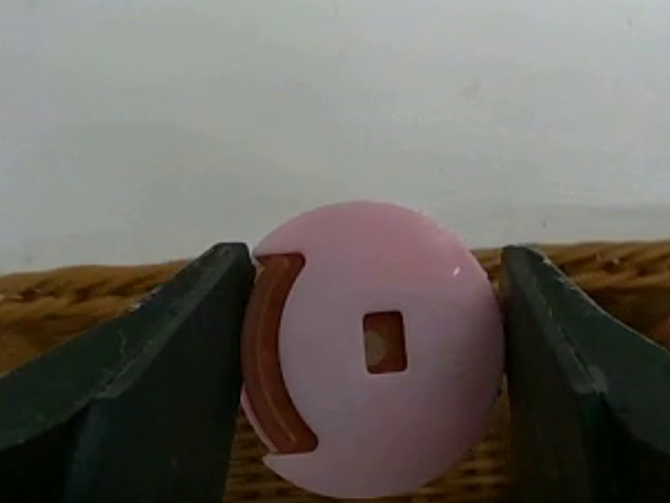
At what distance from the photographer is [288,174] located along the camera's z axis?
36.4 cm

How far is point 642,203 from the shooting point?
14.46 inches

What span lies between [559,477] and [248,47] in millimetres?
318

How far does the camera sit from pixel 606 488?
0.241 ft

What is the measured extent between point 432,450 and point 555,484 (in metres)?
0.041

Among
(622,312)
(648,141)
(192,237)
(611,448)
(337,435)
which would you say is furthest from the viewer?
(648,141)

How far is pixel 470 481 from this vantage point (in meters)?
0.316

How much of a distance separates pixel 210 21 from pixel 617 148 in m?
0.192

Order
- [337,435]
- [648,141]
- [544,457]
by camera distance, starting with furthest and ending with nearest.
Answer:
[648,141] > [337,435] > [544,457]

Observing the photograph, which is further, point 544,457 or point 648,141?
point 648,141

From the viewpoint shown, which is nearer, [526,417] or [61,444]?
[61,444]

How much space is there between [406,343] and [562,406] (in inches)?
1.81

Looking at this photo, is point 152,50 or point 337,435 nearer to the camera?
point 337,435

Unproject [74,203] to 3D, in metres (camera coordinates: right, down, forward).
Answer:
(-0.104, -0.020, 0.355)

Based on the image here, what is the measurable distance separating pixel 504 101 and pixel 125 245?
174 millimetres

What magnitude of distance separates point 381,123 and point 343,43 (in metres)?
0.044

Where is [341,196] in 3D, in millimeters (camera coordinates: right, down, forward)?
(3, -23, 362)

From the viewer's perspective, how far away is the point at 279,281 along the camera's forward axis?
0.142 metres

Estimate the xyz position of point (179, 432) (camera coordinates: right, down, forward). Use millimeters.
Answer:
(-18, 22, 108)

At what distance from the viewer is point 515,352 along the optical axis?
13.3cm

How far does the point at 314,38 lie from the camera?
38.8 centimetres

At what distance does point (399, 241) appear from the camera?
0.460 feet

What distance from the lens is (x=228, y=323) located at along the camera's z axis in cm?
13.4
